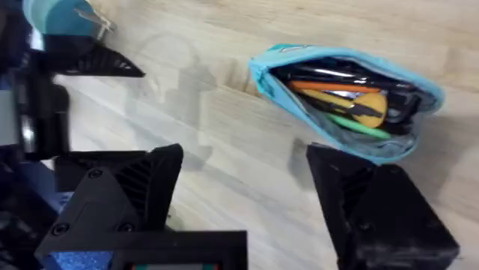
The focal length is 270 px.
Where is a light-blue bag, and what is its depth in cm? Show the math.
Pixel: (383, 151)
Opposite edges: (259, 56), (418, 130)
Apparent span = √((418 - 259)² + (130 - 56)²) = 175 px
Real span ≈ 20.9 cm
Distance from the camera = focal length · real span / apparent span = 270 · 20.9 / 175 = 32.2 cm
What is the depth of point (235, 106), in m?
0.456
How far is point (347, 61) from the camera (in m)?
0.325
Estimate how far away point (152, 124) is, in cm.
54.6
